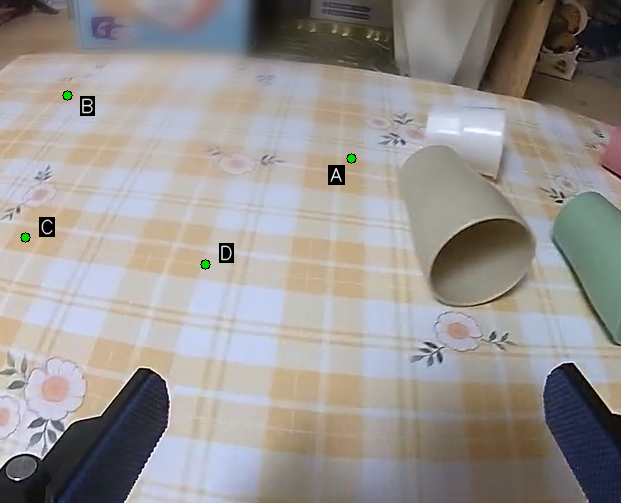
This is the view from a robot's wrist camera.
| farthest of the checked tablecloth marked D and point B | point B |
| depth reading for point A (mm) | 397 |
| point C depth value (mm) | 298 |
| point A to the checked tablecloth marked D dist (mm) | 168 |
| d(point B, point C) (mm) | 225 |
